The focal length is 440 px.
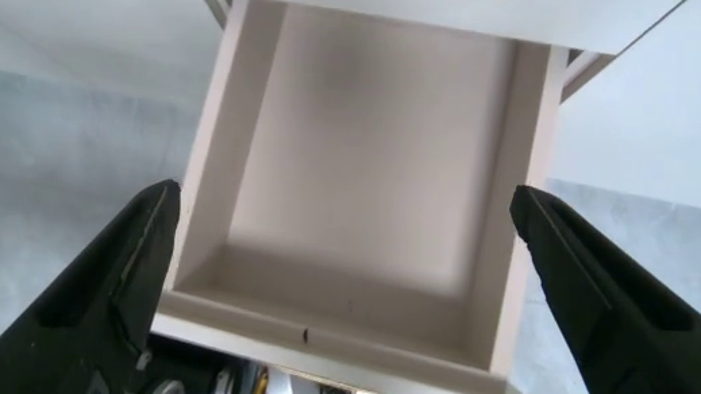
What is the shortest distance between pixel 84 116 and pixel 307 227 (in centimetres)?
74.8

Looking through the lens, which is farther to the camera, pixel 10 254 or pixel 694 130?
pixel 10 254

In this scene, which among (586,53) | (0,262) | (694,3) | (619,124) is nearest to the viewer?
(694,3)

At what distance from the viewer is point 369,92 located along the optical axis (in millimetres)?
593

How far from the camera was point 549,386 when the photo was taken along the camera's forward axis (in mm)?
888

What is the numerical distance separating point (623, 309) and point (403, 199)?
49.3cm

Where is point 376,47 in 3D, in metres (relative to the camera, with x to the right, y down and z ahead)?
(0.033, -0.200, 0.599)

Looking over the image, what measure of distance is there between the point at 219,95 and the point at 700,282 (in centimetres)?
95.9

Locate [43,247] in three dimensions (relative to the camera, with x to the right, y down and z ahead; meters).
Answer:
(-0.710, 0.117, 0.963)

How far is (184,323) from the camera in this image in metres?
0.39

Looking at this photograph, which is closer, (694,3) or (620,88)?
(694,3)

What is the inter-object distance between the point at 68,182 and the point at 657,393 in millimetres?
1153

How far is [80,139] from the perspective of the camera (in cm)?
99.2

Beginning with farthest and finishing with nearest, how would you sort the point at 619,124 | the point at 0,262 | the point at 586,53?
the point at 0,262 → the point at 619,124 → the point at 586,53

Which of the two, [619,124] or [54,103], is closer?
[619,124]

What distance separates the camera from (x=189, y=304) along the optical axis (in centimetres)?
41.9

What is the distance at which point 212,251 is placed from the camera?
52.7 cm

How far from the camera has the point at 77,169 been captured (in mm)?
984

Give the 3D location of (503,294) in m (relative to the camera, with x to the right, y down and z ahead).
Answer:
(0.142, 0.092, 0.421)

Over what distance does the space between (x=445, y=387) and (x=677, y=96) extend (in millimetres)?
368

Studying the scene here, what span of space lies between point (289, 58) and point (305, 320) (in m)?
0.35

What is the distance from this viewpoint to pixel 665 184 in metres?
0.74

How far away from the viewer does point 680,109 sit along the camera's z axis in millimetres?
491
